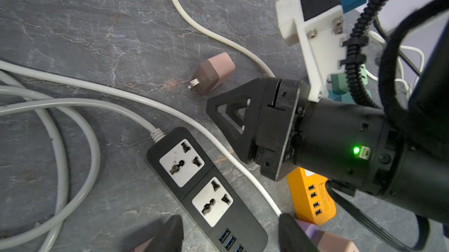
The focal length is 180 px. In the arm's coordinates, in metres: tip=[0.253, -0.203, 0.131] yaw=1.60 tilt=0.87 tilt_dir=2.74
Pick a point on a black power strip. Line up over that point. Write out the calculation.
Black power strip: pixel (207, 201)
Going straight down, the gripper lands at: (184, 208)
Gap right in the picture ≈ 0.023 m
Gap up in the picture ≈ 0.004 m
Picture right, in the arm's axes = (cos(yaw), sin(yaw)) = (cos(1.60), sin(1.60)) = (-0.029, 1.000)
Picture up, in the arm's axes = (-sin(yaw), cos(yaw)) = (-1.000, -0.029)
Move = gap right · picture right + gap up · picture up = 0.023 · (-0.029, 1.000) + 0.004 · (-1.000, -0.029) = (-0.005, 0.023) m
New position = tip + move = (0.253, -0.203) + (-0.005, 0.023) = (0.248, -0.180) m
Distance to move = √((-0.005)² + 0.023²) = 0.024 m
Lined up before the move (within 0.02 m)? 0.024 ≥ 0.02, so no
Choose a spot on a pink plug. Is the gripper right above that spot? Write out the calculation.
Pink plug: pixel (213, 74)
Going straight down, the gripper lands at: (184, 208)
Gap right in the picture ≈ 0.022 m
Gap up in the picture ≈ 0.135 m
Picture right, in the arm's axes = (cos(yaw), sin(yaw)) = (cos(1.60), sin(1.60)) = (-0.029, 1.000)
Picture up, in the arm's axes = (-sin(yaw), cos(yaw)) = (-1.000, -0.029)
Move = gap right · picture right + gap up · picture up = 0.022 · (-0.029, 1.000) + 0.135 · (-1.000, -0.029) = (-0.136, 0.018) m
New position = tip + move = (0.253, -0.203) + (-0.136, 0.018) = (0.117, -0.185) m
Distance to move = √((-0.136)² + 0.018²) = 0.137 m
Lined up (within 0.02 m)? 0.137 ≥ 0.02, so no
